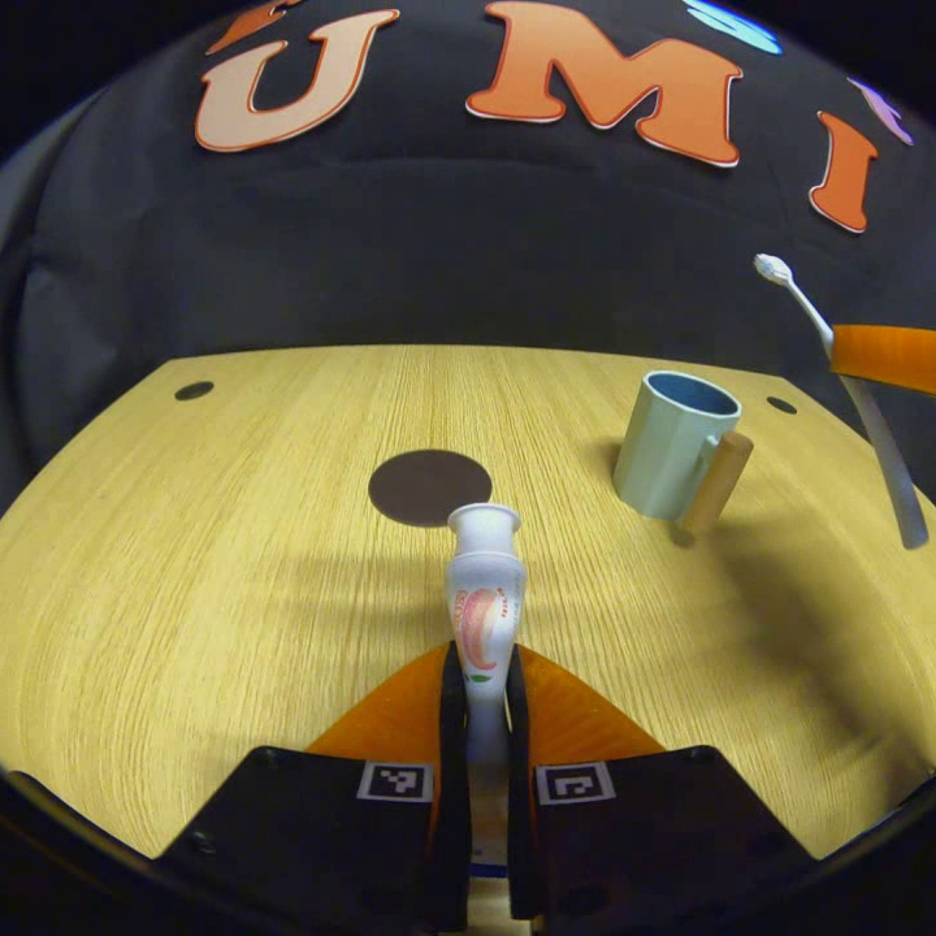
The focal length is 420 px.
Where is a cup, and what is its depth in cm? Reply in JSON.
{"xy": [685, 450], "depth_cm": 25.9}
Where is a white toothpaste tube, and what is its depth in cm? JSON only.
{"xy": [482, 570], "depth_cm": 13.5}
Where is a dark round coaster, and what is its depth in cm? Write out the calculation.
Location: (425, 482)
Opposite edges: (368, 488), (490, 488)
Span in the image = 490 - 368 = 122 px
True span: about 9.5 cm
Distance from the camera = focal length * true span / span in the image = 420 * 9.5 / 122 = 32.7 cm
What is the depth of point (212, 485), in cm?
30.5
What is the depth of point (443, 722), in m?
0.090
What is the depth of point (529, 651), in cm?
13.6
